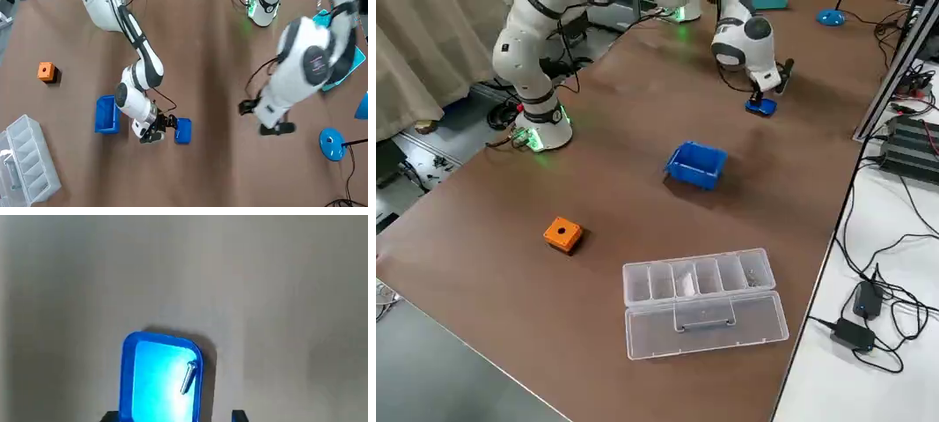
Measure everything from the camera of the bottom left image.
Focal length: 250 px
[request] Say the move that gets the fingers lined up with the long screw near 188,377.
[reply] 6 millimetres to the right and 2 millimetres up in the tool frame.
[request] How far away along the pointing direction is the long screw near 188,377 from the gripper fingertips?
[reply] Approx. 72 millimetres.
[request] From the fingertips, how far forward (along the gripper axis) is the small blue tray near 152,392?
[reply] 93 millimetres.
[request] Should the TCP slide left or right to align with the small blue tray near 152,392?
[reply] Left, I think.
